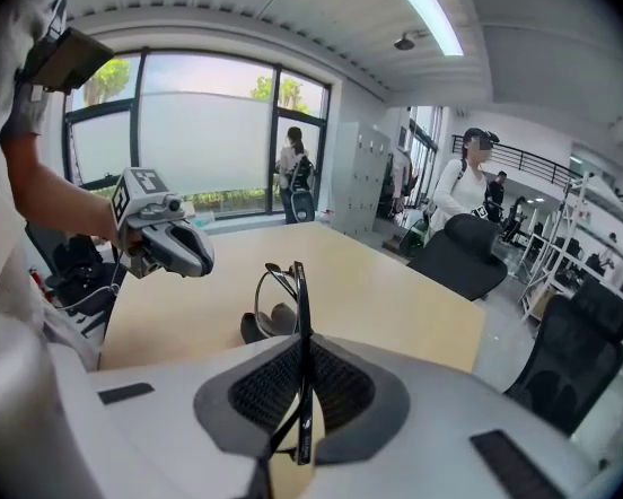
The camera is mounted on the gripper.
Operator: Is it more than 6m from the camera to point (x=266, y=195)? Answer yes or no.
Robot: no
Operator: what's the gap in depth from point (x=246, y=289) to point (x=182, y=123)
In meters, please. Answer in a sentence.
Robot: Point (x=182, y=123) sits 0.98m further back.
Operator: Which object has the greater depth, point (x=340, y=124) or point (x=208, y=125)? Answer in a sentence.
Robot: Point (x=340, y=124) is further.
Operator: Depth of point (x=330, y=120) from the viewer (meters)? Tell me briefly.
Robot: Maybe 2.41m.
Operator: Please tell me the depth of point (x=307, y=130) as seen from the camera. In meters, please. Tell me briefly.
Robot: Roughly 2.40m.
Operator: Give me the direct distance from point (x=246, y=289) to point (x=330, y=120). In meters, please. Tell me briefly.
Robot: Best guess: 2.98m.
